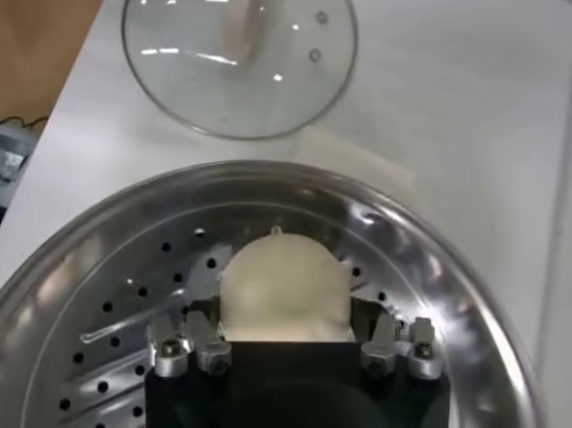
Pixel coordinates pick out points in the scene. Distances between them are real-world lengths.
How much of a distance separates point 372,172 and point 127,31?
336 mm

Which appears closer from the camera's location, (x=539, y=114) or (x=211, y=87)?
(x=211, y=87)

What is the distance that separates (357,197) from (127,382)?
19.9 cm

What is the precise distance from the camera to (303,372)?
5.72 inches

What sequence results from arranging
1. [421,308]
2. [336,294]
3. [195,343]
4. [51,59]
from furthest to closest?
[51,59], [421,308], [336,294], [195,343]

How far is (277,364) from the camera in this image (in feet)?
0.489

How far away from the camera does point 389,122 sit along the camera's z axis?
46.7cm

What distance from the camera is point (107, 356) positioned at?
253 mm

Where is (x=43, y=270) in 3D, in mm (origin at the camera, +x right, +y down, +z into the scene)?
(-156, 36, 236)

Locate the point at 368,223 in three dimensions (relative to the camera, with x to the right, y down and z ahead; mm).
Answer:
(55, 7, 261)

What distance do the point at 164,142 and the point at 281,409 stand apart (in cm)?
36.1

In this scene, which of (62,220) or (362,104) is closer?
(62,220)

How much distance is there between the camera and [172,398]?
0.131 metres

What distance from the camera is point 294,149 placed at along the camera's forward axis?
1.459 ft

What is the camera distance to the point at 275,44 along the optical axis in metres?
0.465

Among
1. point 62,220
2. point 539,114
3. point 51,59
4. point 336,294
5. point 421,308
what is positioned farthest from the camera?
point 51,59

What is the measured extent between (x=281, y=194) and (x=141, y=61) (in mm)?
297

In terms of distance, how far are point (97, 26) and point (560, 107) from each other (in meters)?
0.590

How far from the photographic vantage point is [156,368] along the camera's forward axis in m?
0.141

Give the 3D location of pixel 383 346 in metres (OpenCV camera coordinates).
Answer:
(0.039, 0.054, 0.156)

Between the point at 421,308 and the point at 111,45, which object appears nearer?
the point at 421,308

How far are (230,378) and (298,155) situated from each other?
331 millimetres

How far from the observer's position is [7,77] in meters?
1.134
